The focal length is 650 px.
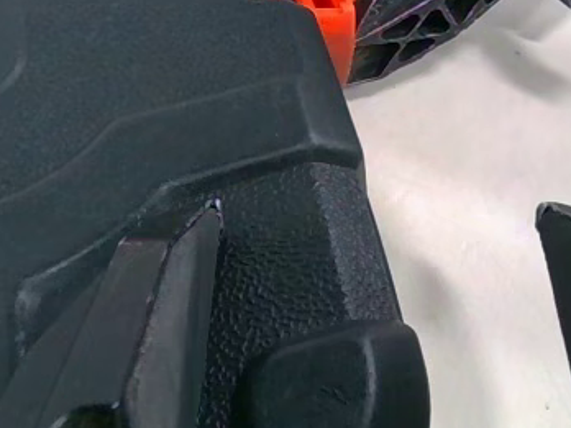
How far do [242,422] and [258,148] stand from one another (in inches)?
1.82

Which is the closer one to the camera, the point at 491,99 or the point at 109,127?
the point at 109,127

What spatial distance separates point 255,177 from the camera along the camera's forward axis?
0.11 metres

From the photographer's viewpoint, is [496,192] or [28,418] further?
[496,192]

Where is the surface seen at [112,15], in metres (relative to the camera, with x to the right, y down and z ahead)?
(-0.035, -0.040, 0.131)

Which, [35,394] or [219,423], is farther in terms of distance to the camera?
[219,423]

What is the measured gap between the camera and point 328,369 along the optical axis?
0.302 ft

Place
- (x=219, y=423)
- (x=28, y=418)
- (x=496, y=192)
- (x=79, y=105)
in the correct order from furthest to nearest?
(x=496, y=192)
(x=79, y=105)
(x=219, y=423)
(x=28, y=418)

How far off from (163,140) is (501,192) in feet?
0.28

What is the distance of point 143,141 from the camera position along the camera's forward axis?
0.12 m

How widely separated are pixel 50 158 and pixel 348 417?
0.223 feet

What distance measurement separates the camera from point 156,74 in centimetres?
12.4

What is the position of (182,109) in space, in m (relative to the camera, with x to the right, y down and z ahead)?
(-0.019, -0.019, 0.120)

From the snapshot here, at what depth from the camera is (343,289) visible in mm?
103

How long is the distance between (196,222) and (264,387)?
2.6cm

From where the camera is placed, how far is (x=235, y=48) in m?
0.13

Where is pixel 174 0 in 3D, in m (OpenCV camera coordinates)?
(-0.023, -0.044, 0.133)

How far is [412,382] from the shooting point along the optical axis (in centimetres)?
9.3

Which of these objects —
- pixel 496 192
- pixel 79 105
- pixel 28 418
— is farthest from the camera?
pixel 496 192

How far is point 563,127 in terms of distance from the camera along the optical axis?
0.535 feet

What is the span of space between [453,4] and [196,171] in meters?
0.09

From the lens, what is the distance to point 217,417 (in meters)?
0.10

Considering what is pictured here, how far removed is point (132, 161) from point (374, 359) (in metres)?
0.05
